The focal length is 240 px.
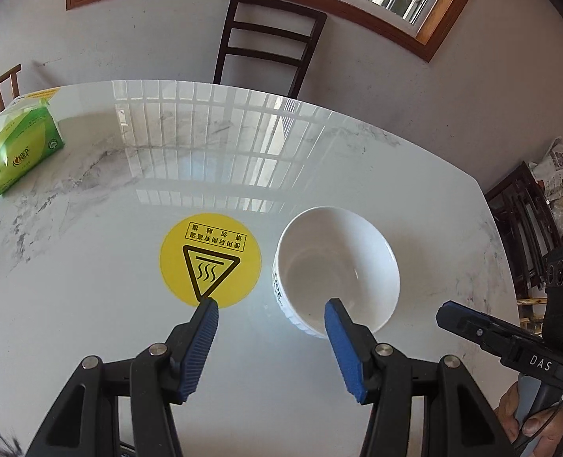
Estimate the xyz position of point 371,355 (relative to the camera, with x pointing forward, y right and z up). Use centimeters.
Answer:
(7.3, 3.2, -4.4)

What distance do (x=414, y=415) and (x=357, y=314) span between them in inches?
6.37

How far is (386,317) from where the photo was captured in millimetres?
170

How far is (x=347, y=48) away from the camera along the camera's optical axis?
0.718m

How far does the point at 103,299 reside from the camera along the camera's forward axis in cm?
16.4

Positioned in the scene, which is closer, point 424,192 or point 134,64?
point 424,192

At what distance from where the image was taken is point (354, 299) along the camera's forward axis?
225mm

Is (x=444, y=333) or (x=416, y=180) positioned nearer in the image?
(x=444, y=333)

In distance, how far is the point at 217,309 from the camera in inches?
4.41

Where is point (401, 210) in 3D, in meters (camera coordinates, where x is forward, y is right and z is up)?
(0.331, 0.179, 0.028)

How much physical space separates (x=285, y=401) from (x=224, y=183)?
228mm

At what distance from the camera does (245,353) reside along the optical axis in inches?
7.19

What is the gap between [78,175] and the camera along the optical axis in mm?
209

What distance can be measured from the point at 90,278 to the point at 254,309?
0.516ft

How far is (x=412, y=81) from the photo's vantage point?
81.8cm

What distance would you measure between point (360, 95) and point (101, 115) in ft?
3.249

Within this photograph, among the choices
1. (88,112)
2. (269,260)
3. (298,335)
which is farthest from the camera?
(88,112)

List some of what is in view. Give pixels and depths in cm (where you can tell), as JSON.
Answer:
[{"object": "dark wooden chair", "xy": [271, 44], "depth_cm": 70.2}, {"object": "white bowl", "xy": [337, 269], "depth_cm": 24.0}, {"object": "white marble table", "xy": [117, 186], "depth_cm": 21.9}, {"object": "round yellow hot-surface sticker", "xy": [211, 260], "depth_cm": 21.5}, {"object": "green tissue pack", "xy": [22, 150]}, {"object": "dark cabinet", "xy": [526, 217]}]
